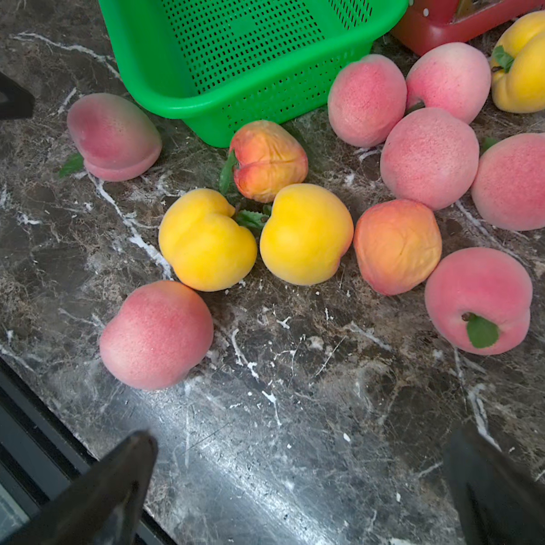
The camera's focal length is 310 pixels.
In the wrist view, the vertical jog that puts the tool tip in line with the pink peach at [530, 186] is 36 mm up.
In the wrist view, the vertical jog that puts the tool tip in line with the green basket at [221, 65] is 130 mm up.
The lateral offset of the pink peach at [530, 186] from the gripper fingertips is 176 mm to the right.
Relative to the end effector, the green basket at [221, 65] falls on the left.
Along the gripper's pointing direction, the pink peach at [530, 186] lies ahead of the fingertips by 179 mm.
